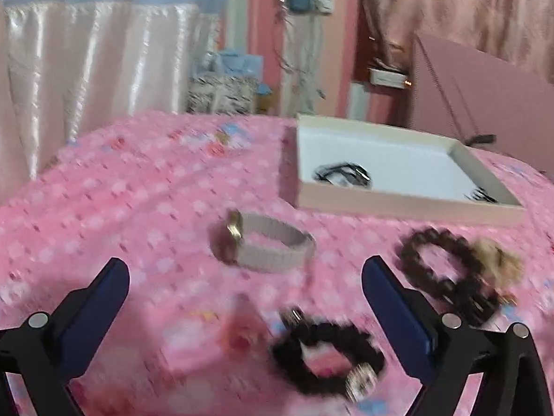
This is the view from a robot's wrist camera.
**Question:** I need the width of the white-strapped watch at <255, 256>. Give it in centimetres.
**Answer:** about 7.2 centimetres

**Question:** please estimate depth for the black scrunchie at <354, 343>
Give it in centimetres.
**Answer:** about 15.4 centimetres

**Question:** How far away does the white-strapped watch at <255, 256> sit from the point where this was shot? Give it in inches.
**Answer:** about 8.5 inches

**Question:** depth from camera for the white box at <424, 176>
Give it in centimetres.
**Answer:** about 38.2 centimetres

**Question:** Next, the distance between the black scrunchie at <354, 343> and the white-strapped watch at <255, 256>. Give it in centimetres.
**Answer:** about 9.9 centimetres

